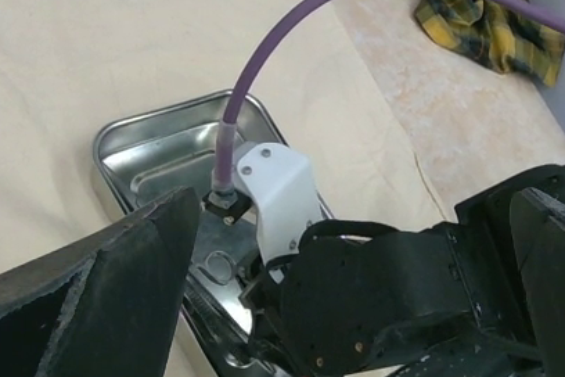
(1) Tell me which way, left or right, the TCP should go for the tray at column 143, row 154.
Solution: Pretty sure it's left.
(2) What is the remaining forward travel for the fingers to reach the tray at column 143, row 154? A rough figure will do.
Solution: Around 19cm forward.
